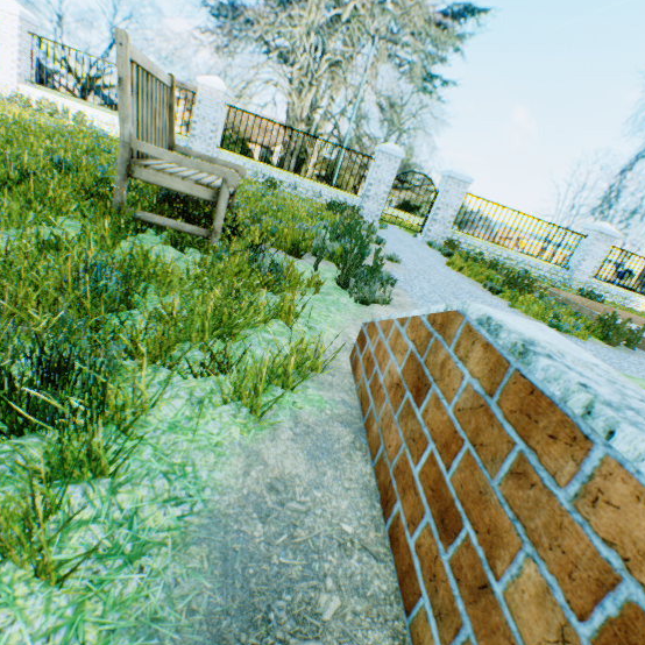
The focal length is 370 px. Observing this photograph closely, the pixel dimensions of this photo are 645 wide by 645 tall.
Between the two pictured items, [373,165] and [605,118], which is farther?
[605,118]

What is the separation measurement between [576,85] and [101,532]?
238 feet

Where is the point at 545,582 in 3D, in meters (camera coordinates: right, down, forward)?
(0.36, 0.42, 0.60)

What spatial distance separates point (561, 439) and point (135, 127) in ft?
12.1

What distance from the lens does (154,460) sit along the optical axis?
1158 millimetres

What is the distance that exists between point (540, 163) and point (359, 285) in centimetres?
6971

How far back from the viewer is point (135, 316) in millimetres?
1934

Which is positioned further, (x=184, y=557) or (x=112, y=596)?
(x=184, y=557)

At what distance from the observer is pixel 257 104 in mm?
57637

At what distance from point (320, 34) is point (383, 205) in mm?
56526

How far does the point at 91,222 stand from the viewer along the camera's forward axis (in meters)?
2.95

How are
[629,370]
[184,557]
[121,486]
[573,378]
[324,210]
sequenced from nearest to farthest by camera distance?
[573,378], [184,557], [121,486], [629,370], [324,210]

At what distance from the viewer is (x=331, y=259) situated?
473cm

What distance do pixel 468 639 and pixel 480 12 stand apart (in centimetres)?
7050

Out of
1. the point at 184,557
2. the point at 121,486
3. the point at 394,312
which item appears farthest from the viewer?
the point at 394,312

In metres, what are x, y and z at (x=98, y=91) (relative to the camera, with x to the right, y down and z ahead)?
(-30.31, -31.23, 50.38)

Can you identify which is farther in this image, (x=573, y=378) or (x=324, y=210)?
(x=324, y=210)

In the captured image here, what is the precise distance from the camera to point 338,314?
2.98 metres

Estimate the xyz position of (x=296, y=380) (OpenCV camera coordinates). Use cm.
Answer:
(-13, 29, 187)

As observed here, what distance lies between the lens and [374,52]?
2189 inches

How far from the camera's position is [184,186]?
10.3 feet

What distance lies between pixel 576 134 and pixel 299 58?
142ft

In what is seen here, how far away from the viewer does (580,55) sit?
51521mm
